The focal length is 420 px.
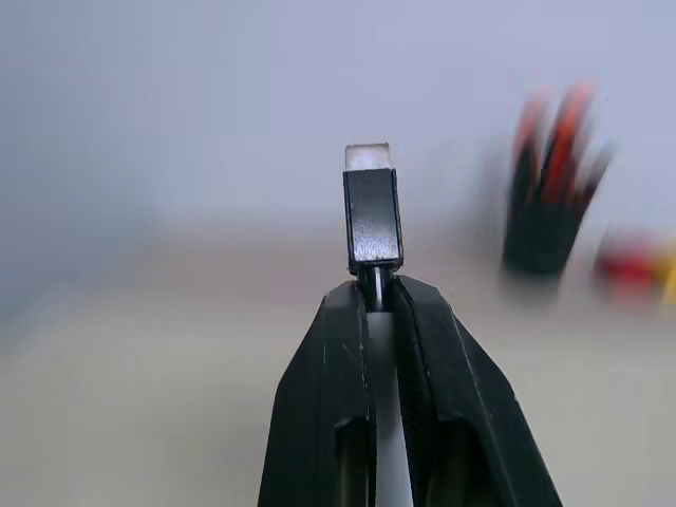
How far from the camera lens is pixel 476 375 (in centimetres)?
6.5

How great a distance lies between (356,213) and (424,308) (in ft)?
0.11

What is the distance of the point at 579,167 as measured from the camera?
0.40 metres

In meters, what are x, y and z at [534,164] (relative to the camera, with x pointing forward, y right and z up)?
(0.403, 0.191, 0.089)

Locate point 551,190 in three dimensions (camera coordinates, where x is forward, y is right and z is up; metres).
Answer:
(0.403, 0.208, 0.063)

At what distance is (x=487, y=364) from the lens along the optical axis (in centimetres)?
6.7

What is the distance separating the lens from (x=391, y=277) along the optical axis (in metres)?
0.10

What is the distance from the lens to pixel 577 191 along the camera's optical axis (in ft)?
1.33

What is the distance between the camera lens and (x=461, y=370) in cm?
6.5

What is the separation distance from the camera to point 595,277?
0.46 metres

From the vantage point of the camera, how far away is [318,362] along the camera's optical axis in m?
0.07

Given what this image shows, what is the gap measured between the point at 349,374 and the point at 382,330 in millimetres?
29

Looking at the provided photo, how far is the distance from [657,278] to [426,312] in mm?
484

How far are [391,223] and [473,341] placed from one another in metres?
0.04

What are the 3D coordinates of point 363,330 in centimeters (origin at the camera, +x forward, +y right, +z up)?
(7.6, 0.5, -1.4)

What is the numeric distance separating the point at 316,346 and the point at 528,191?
0.40 metres

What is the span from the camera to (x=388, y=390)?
0.09 metres
